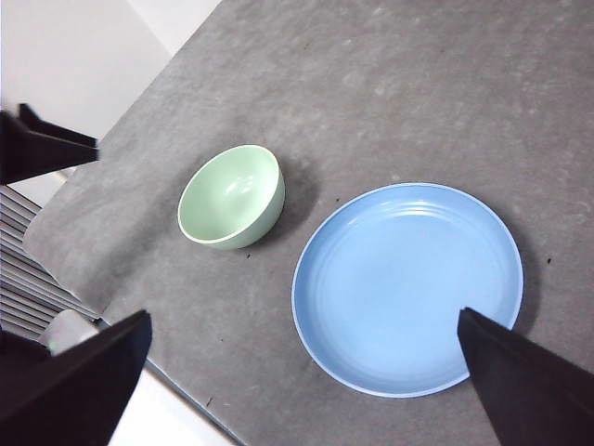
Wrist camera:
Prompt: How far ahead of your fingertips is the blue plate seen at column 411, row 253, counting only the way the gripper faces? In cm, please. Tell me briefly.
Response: That'd be 24.9 centimetres.

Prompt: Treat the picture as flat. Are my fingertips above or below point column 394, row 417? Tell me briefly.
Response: In the picture, the fingertips are above point column 394, row 417.

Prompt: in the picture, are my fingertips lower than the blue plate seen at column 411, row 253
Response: Yes.

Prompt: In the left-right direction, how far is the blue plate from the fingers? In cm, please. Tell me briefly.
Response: Roughly 9.9 centimetres to the right for the blue plate.

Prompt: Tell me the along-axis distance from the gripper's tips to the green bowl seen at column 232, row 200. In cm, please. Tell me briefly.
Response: About 41.2 centimetres along the axis.

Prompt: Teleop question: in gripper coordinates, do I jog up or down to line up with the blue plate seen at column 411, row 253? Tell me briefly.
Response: You'd move down.

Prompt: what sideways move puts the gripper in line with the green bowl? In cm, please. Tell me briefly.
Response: 9.3 centimetres to the left, roughly.

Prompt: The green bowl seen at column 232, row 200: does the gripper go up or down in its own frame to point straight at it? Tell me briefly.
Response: It's down.

